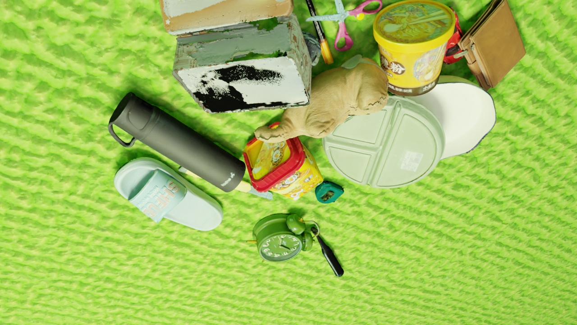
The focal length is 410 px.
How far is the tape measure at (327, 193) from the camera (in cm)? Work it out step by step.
Opposite edges: (314, 191), (343, 191)
Actual size across the view ≈ 6.3 cm
Size in pixels = 343 − 314 = 29 px
Distance = focal length × actual size / size in pixels = 410 × 6.3 / 29 = 89.1 cm
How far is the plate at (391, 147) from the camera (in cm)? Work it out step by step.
Opposite edges: (336, 170), (435, 116)
Actual size across the view ≈ 21.4 cm
Size in pixels = √((435 − 336)² + (170 − 116)²) = 113 px
Distance = focal length × actual size / size in pixels = 410 × 21.4 / 113 = 77.6 cm
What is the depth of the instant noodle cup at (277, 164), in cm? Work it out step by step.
Opposite edges: (246, 168), (319, 169)
Actual size across the view ≈ 13.6 cm
Size in pixels = √((319 − 246)² + (169 − 168)²) = 73 px
Distance = focal length × actual size / size in pixels = 410 × 13.6 / 73 = 76.4 cm
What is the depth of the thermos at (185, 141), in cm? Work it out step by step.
Opposite edges: (113, 111), (238, 185)
Actual size across the view ≈ 25.7 cm
Size in pixels = √((238 − 113)² + (185 − 111)²) = 145 px
Distance = focal length × actual size / size in pixels = 410 × 25.7 / 145 = 72.7 cm
